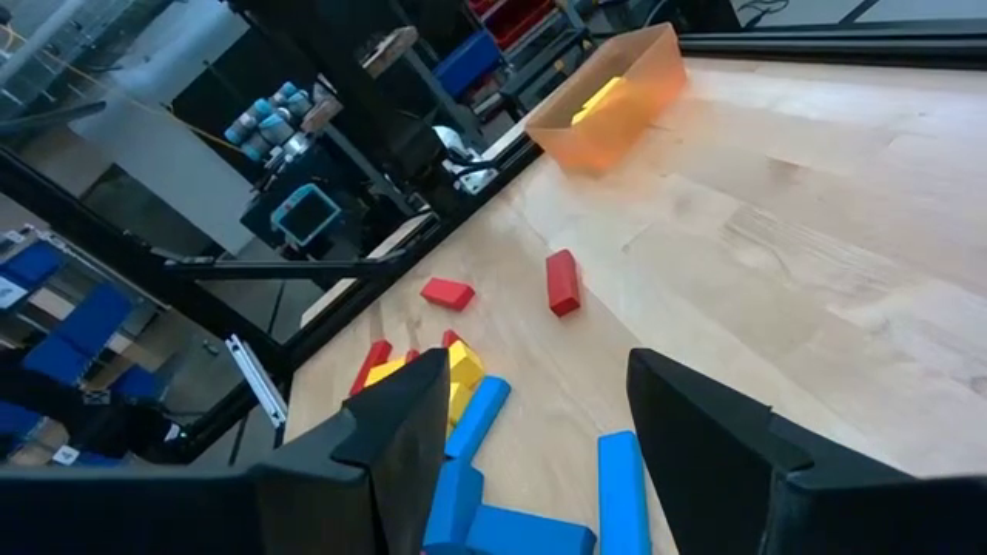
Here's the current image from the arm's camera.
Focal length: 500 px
TCP lateral offset to the yellow block seen at (464, 361)	Left 4.0 centimetres.
forward gap from the jaw tips along the tool axis to the yellow block seen at (464, 361)	30.7 centimetres.
